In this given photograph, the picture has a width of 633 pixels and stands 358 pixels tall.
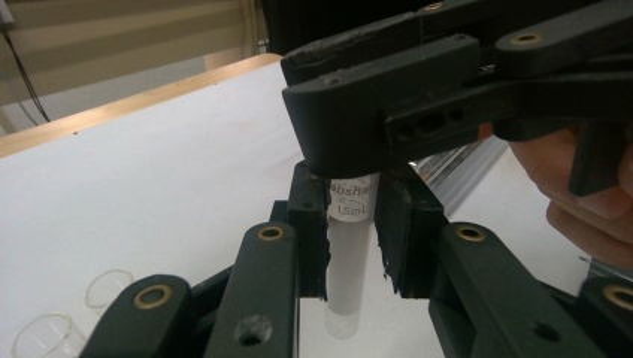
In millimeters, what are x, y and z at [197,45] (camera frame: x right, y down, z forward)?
(-590, -665, 1606)

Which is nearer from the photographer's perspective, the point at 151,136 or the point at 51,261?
the point at 51,261

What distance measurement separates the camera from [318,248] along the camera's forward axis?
0.254ft

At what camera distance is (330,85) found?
0.219ft

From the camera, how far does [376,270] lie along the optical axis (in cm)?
24.1

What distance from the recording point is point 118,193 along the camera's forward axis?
1.009 ft

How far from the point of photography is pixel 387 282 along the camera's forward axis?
0.232 metres

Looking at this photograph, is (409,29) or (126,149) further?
(126,149)

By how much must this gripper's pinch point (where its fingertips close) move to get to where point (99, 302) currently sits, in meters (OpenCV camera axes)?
(-0.158, 0.082, 0.107)

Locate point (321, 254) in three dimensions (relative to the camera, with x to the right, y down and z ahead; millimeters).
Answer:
(1, 18, 78)

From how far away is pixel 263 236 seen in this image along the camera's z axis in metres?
0.071

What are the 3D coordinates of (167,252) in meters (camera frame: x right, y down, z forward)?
(-0.116, 0.058, 0.253)

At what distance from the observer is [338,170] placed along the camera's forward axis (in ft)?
0.247

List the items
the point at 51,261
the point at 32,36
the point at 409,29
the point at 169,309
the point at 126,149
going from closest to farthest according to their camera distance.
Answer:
the point at 169,309 → the point at 409,29 → the point at 51,261 → the point at 126,149 → the point at 32,36

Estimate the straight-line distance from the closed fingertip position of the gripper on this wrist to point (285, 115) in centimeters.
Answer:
33.3

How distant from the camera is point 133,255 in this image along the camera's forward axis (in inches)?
9.85

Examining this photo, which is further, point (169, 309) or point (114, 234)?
point (114, 234)

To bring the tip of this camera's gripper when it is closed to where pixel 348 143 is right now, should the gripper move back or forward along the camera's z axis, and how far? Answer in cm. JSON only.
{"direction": "back", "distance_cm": 4.0}

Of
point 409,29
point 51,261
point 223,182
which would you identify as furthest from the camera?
point 223,182

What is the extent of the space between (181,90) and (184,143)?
0.663 ft

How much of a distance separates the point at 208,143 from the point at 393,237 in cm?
33.1

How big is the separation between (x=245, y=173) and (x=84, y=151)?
0.192 metres

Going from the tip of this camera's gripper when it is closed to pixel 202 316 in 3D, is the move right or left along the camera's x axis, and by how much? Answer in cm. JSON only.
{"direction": "left", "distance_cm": 3.3}

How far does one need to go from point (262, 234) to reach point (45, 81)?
1.644m

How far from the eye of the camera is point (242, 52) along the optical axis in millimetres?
1777

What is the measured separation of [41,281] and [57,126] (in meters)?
0.300

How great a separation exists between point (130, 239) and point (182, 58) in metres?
1.553
